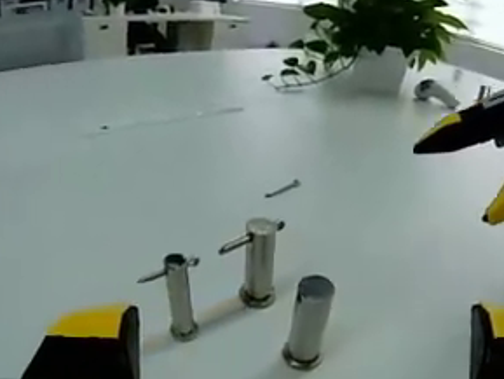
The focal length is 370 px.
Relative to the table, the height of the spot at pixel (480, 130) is 0.129 meters.
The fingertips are 0.104 meters off the table.
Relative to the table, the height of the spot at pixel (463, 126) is 0.129 meters.
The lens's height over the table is 0.201 meters.
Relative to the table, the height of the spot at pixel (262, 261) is 0.042 meters.
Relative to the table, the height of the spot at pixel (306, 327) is 0.038 meters.
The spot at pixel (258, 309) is 0.000 meters above the table.
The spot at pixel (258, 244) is 0.057 meters above the table.
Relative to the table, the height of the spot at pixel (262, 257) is 0.046 meters.
